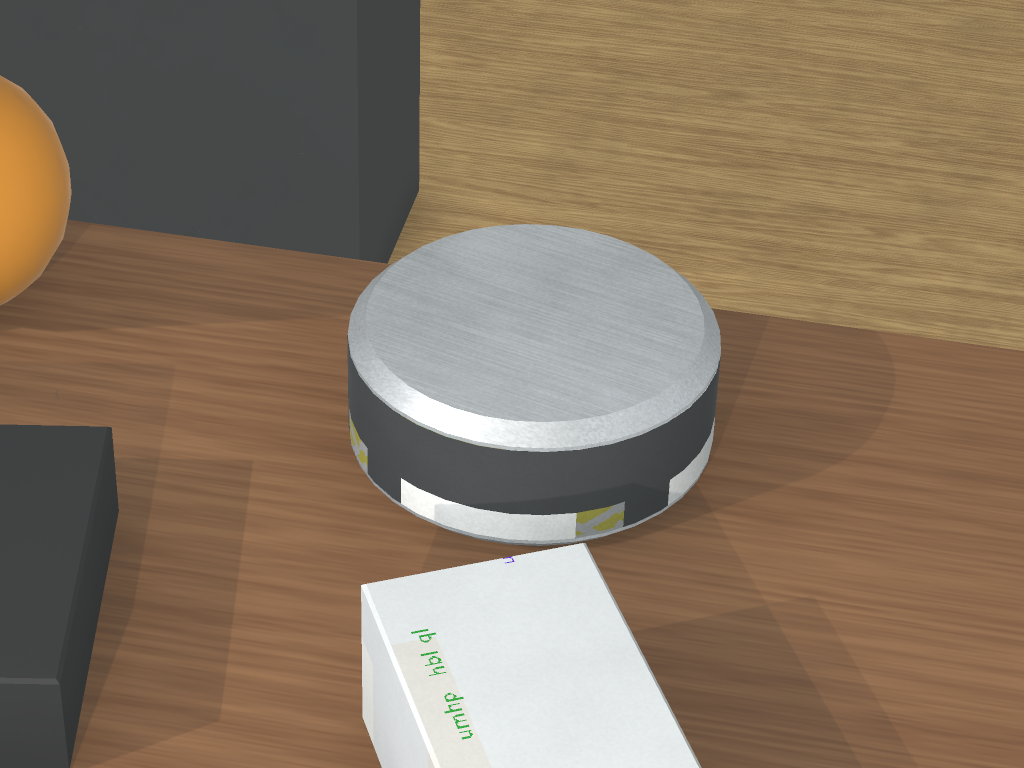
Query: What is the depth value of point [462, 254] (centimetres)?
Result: 60.3 centimetres.
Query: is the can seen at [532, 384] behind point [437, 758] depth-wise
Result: Yes.
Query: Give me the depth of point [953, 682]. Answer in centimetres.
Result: 54.2 centimetres.
